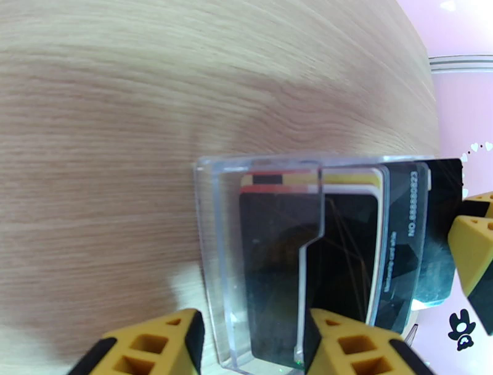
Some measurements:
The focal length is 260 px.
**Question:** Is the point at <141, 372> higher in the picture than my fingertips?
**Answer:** no

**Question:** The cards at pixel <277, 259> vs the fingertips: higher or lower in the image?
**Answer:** higher

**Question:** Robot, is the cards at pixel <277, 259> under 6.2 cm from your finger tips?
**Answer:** yes

